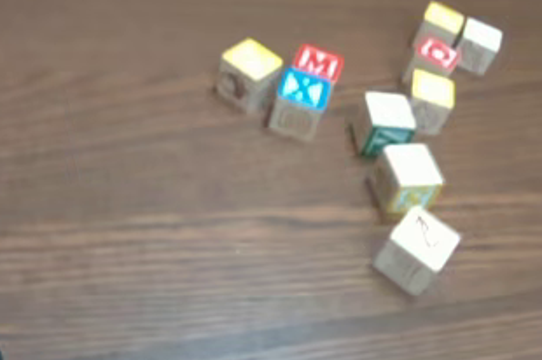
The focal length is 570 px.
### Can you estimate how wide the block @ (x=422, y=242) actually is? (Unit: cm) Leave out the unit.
3

